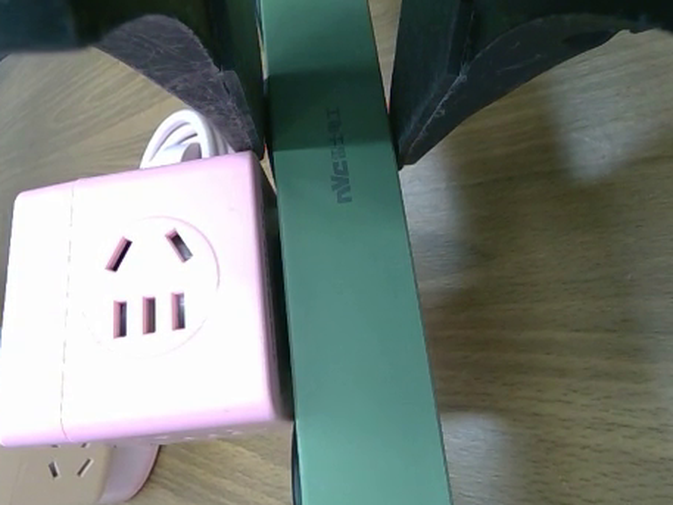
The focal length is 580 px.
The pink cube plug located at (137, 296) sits 12.0 centimeters from the camera.
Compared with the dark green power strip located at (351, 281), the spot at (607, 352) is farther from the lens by 3.7 centimeters.
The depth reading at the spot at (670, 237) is 15.1 centimeters.
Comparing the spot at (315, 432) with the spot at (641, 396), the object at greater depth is the spot at (641, 396).
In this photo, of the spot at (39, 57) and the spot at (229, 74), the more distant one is the spot at (39, 57).
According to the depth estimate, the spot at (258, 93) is 11.5 centimeters from the camera.
